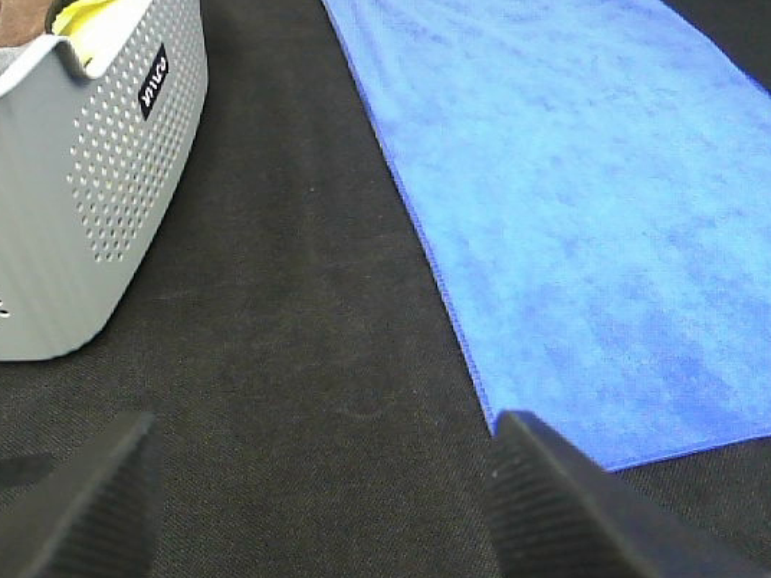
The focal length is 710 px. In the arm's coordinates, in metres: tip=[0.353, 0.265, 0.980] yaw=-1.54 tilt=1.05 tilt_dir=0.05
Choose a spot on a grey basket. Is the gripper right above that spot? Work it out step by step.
Grey basket: pixel (39, 207)
Going straight down, the gripper lands: below the image
Gap right in the image ≈ -0.137 m
Gap up in the image ≈ 0.194 m
Image right, in the arm's axes = (cos(yaw), sin(yaw)) = (cos(-1.54), sin(-1.54)) = (0.031, -1.000)
Image up, in the arm's axes = (-sin(yaw), cos(yaw)) = (1.000, 0.031)
Move = gap right · image right + gap up · image up = -0.137 · (0.031, -1.000) + 0.194 · (1.000, 0.031) = (0.190, 0.143) m
Goal = tip + move = (0.353, 0.265) + (0.190, 0.143) = (0.543, 0.408) m
Distance to move = √(0.190² + 0.143²) = 0.238 m
Lined up (within 0.02 m)? 0.238 ≥ 0.02, so no
